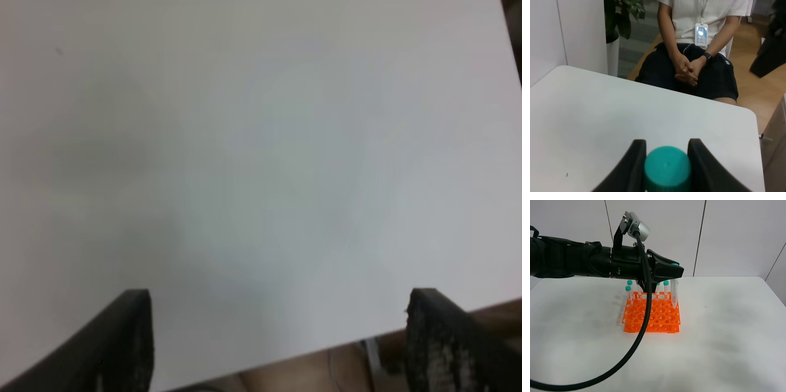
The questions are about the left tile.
Based on this photo, what's the distance between the table near (261,163) and the point at (13,124) (inches)? Answer: Approximately 6.8 inches.
How far away does the point at (81,57) sit from the point where this was shot (inches)? Answer: Approximately 13.6 inches.
Under 8 inches from the camera, the point at (158,289)? Write 1 for yes and 0 for no. Answer: 0
